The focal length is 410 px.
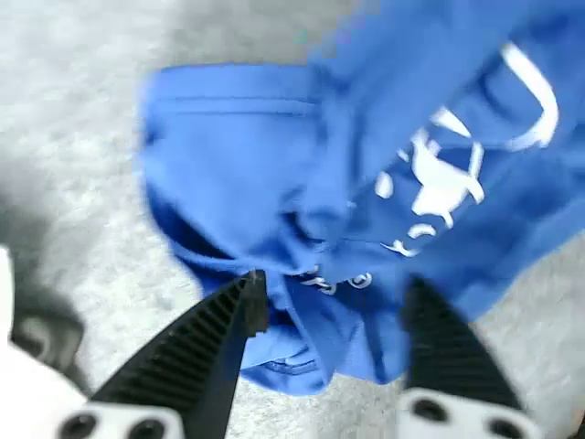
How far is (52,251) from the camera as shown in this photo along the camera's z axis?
23.2 cm

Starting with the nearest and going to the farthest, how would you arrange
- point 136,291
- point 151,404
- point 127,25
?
point 151,404, point 127,25, point 136,291

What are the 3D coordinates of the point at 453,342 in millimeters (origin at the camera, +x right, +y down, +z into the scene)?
(40, 30, 97)

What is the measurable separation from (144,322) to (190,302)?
0.032m

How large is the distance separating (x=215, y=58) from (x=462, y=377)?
166mm

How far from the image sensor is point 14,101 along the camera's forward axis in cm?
20.5

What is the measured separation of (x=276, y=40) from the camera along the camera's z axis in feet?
0.625

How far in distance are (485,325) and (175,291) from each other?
177mm

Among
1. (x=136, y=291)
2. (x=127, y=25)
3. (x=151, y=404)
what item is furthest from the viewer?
(x=136, y=291)

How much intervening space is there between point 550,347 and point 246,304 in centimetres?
21.4

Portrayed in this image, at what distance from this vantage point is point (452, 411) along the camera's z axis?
0.074m

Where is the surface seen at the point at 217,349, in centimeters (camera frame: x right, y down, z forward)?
(-1.5, 3.2, 9.8)

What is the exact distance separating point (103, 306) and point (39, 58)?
0.135 m

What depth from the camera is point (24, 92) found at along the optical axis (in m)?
0.204

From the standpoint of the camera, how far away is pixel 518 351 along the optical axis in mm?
244

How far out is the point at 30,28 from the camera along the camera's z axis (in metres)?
0.193

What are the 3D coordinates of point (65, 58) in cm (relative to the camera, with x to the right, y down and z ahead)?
(-10.3, -7.4, 19.7)

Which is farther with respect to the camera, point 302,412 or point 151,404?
point 302,412

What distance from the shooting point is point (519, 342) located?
0.792 feet

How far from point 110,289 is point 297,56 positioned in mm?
163

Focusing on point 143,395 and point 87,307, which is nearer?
point 143,395

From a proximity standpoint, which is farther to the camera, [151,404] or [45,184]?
[45,184]

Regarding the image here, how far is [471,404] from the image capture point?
0.075m
